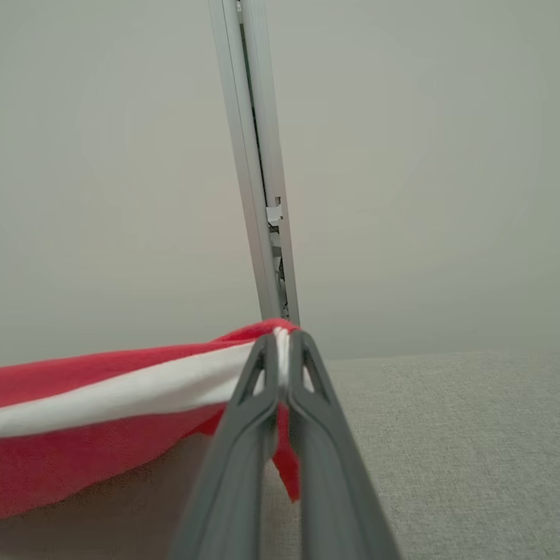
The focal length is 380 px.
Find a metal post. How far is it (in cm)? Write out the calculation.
Pixel: (257, 178)
Edges: (236, 164), (281, 157)
Apparent span = √((281 - 236)² + (164 - 157)²) = 46 px
Physical span ≈ 7.1 cm
Distance = focal length × physical span / apparent span = 380 × 7.1 / 46 = 58.7 cm
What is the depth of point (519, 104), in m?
0.521
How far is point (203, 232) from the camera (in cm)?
63.7
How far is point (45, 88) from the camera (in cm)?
57.0
